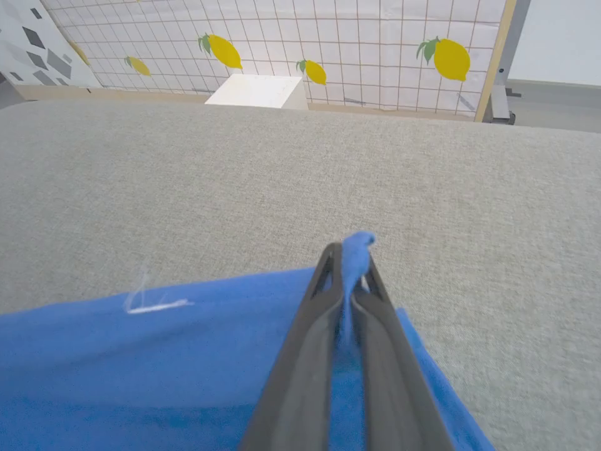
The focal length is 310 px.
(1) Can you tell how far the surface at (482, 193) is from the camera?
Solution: 22.0 cm
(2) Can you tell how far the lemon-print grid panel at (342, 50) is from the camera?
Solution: 73.5 cm
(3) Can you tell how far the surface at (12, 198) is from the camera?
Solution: 31.6 cm
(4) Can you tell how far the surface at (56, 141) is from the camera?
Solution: 37.7 cm
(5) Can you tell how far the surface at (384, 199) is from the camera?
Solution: 23.1 cm
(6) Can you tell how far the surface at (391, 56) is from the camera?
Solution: 70.1 cm
